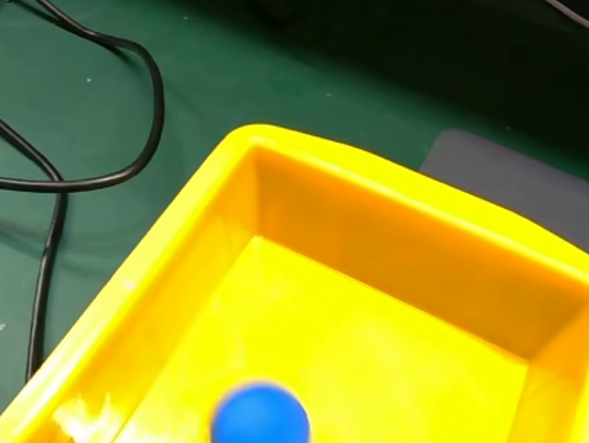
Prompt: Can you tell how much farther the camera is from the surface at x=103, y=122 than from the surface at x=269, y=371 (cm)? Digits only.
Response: 6.7

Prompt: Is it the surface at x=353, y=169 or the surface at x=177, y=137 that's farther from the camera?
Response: surface at x=177, y=137

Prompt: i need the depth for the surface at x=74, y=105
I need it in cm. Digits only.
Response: 25.9

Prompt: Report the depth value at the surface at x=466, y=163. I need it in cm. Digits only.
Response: 24.4

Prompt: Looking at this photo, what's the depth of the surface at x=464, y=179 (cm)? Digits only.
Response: 23.9

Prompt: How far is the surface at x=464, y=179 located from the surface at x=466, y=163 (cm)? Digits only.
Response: 0.9

